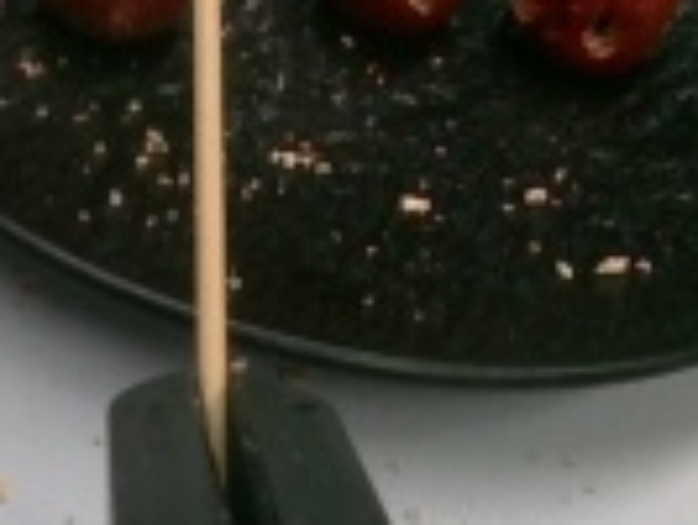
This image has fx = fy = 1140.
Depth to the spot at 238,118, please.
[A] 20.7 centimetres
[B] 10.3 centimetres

A

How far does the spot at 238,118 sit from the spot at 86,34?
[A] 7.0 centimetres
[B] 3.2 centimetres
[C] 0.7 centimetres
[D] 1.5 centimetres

B

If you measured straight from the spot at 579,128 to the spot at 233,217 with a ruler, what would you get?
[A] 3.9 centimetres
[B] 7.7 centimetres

B

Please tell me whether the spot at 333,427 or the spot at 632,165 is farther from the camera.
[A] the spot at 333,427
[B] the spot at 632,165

B

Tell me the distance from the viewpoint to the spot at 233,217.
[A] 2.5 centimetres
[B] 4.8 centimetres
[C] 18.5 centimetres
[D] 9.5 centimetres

C

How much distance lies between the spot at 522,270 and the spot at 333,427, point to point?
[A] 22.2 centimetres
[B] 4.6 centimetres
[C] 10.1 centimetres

C

